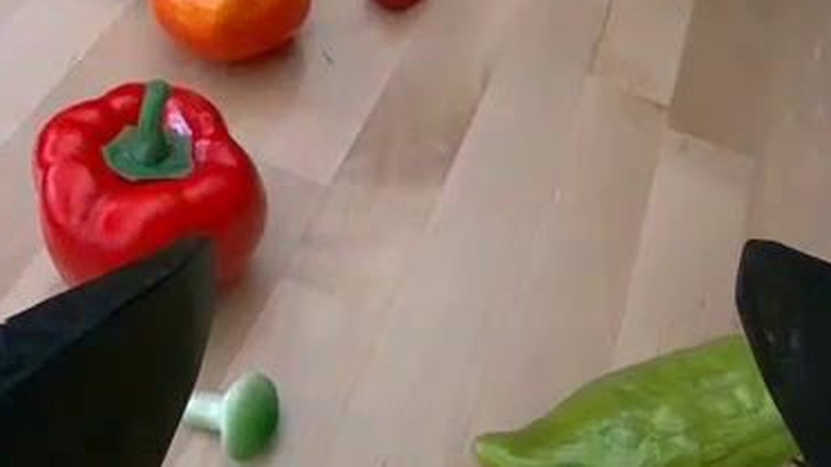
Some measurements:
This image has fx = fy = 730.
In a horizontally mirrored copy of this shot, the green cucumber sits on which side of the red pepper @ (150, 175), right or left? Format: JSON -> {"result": "left"}
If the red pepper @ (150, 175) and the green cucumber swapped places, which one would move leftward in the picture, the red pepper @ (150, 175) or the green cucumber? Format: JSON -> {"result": "the green cucumber"}
